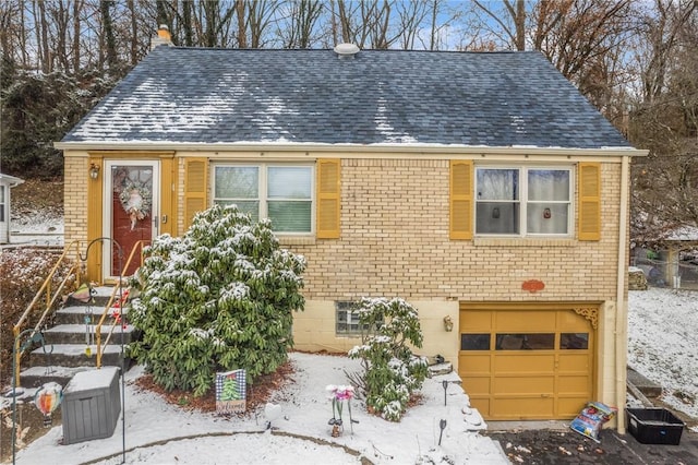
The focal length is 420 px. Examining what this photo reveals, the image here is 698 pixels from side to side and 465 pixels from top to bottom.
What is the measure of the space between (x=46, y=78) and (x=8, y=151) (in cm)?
392

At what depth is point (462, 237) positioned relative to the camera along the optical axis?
27.4 ft

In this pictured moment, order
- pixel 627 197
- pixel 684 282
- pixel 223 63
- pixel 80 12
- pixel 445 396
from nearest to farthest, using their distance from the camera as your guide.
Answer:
pixel 445 396
pixel 627 197
pixel 223 63
pixel 684 282
pixel 80 12

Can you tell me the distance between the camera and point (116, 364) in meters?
6.60

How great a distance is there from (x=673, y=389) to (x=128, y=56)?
1075 inches

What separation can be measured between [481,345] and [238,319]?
5.22 meters

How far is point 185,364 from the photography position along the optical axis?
19.1 ft

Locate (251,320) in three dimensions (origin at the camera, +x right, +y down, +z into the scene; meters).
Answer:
(-1.37, 1.23, 5.94)

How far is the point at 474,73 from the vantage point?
34.6 feet

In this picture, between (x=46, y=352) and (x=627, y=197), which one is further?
(x=627, y=197)

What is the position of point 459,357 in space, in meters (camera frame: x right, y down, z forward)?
(2.27, 2.56, 8.67)

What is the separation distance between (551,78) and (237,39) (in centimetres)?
1761

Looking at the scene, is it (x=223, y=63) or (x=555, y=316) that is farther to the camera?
(x=223, y=63)

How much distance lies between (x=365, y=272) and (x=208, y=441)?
413 centimetres

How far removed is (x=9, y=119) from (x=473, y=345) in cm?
2272

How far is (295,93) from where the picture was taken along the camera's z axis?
969 centimetres

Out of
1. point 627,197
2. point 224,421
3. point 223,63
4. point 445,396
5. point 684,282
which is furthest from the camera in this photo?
point 684,282

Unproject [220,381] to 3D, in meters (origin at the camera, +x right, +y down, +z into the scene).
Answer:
(-1.75, 2.03, 5.79)

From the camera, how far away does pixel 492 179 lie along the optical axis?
28.1 feet

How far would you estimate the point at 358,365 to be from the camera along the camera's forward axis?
7.72 meters

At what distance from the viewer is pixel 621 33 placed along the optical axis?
19000 millimetres

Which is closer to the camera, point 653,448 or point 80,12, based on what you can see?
point 653,448

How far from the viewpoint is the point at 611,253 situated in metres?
8.41
